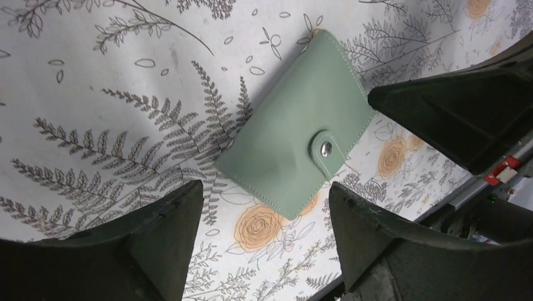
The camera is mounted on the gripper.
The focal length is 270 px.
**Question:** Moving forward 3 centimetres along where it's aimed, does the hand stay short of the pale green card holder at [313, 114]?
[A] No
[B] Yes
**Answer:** [B] Yes

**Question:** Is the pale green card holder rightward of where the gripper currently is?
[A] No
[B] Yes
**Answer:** [B] Yes

